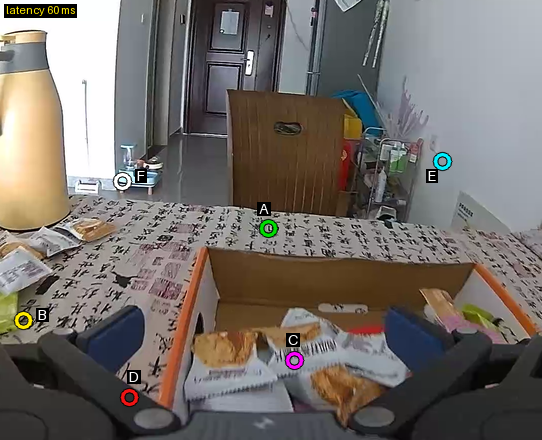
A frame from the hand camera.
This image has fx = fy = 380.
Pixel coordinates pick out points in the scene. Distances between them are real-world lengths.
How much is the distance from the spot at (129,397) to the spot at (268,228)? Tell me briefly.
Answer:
I'd say 0.559 m.
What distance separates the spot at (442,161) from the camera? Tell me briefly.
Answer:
That's 1.765 m.
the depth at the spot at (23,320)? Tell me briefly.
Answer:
0.336 m or so.
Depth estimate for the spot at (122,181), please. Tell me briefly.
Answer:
Close to 2.700 m.
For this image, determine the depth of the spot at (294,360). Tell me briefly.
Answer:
Looks like 0.270 m.
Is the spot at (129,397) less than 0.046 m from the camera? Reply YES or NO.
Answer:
NO
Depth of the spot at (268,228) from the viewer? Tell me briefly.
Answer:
0.622 m.
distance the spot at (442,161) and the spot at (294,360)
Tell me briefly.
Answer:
Roughly 1.767 m in a straight line.
